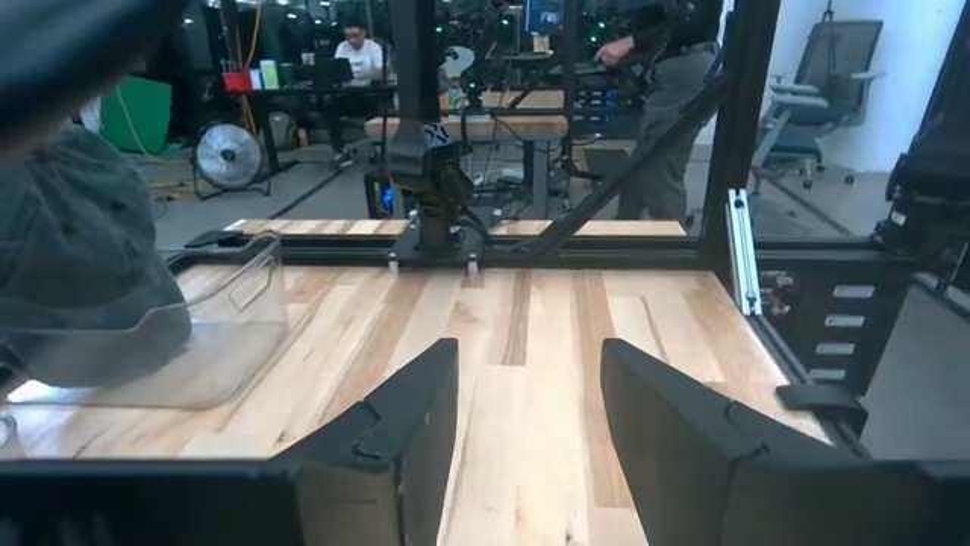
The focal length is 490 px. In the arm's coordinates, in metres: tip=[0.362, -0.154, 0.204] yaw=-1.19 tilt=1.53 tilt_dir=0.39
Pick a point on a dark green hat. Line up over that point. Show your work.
Dark green hat: pixel (76, 260)
Where the gripper would land: below the picture
Gap right in the picture ≈ -0.350 m
Gap up in the picture ≈ 0.274 m
Picture right, in the arm's axes = (cos(yaw), sin(yaw)) = (cos(-1.19), sin(-1.19)) = (0.372, -0.928)
Picture up, in the arm's axes = (-sin(yaw), cos(yaw)) = (0.928, 0.372)
Move = gap right · picture right + gap up · picture up = -0.350 · (0.372, -0.928) + 0.274 · (0.928, 0.372) = (0.124, 0.427) m
Goal = tip + move = (0.362, -0.154) + (0.124, 0.427) = (0.486, 0.273) m
Distance to move = √(0.124² + 0.427²) = 0.445 m
Lined up before moving (within 0.02 m)? 0.445 ≥ 0.02, so no
